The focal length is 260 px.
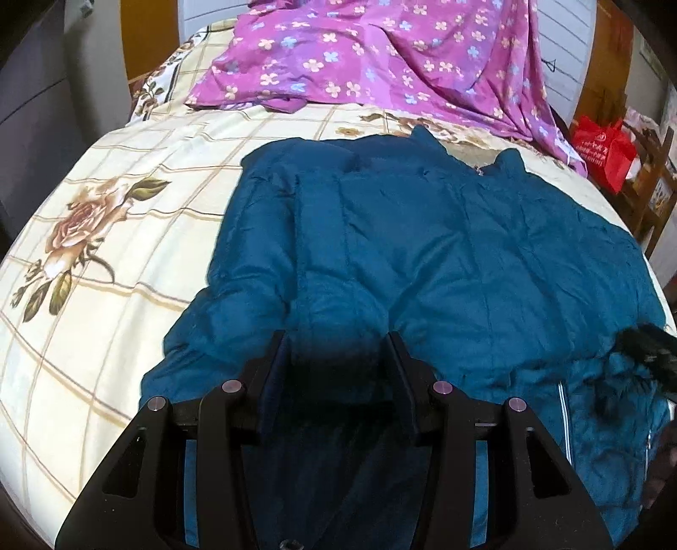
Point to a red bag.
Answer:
(605, 152)

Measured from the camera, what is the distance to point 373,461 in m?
0.100

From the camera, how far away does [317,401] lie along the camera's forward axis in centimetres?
11.2

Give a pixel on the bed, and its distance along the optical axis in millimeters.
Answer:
[127, 237], 208 millimeters

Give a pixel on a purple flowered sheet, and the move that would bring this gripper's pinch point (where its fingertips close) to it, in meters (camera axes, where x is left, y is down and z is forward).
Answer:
(381,64), offset (-0.128, -0.621, 0.402)

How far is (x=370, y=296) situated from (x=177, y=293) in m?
0.146

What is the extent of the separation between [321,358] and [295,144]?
179 mm

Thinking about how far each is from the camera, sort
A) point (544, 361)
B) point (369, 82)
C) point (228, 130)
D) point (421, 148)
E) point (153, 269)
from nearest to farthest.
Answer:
point (544, 361), point (153, 269), point (421, 148), point (228, 130), point (369, 82)

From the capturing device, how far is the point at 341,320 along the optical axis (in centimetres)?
11.7

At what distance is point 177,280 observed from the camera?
18.0 centimetres

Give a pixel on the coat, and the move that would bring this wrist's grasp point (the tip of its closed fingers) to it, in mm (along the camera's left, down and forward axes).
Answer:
[423,246], offset (-47, -51, 1)

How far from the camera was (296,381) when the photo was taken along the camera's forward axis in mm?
111

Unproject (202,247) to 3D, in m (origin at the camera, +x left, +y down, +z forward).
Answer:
(0.113, -0.026, 0.203)

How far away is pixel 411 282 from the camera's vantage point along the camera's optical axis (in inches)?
4.99

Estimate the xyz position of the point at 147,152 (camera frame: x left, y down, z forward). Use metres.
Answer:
(0.331, -0.221, 0.335)

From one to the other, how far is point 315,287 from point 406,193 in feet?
0.255

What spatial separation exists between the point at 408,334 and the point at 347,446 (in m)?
0.062

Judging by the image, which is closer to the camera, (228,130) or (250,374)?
(250,374)

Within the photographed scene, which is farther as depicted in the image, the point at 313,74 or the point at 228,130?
the point at 313,74

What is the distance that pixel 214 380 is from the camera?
11.9 cm

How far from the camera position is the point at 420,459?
0.098 metres
